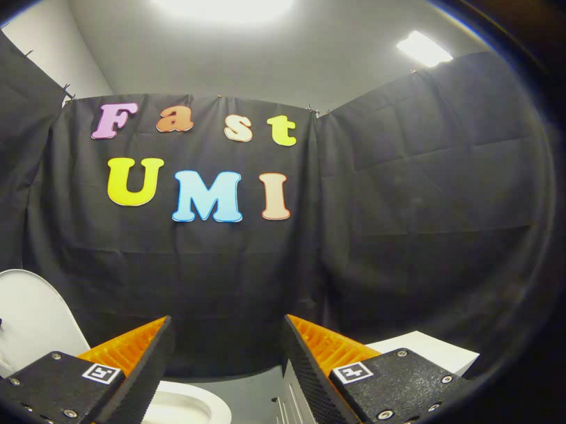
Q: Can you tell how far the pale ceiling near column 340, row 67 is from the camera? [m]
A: 2.06
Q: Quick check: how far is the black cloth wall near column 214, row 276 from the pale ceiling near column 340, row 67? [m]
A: 2.70
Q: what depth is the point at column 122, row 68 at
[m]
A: 1.66
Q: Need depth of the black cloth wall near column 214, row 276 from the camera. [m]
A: 1.03
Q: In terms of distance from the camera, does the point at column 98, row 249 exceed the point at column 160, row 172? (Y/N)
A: N
